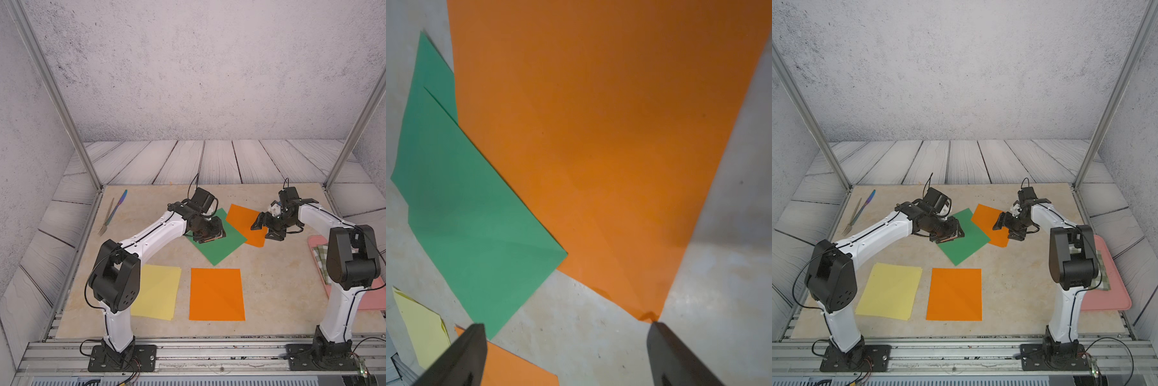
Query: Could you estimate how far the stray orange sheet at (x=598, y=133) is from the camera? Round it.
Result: Around 13 centimeters.
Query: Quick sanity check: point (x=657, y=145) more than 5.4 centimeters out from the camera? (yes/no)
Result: Yes
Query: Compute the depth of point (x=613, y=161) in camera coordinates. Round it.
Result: It's about 13 centimeters away.
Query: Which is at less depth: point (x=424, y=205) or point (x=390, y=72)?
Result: Point (x=390, y=72) is closer.
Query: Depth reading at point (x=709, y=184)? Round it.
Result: I'd estimate 11 centimeters.
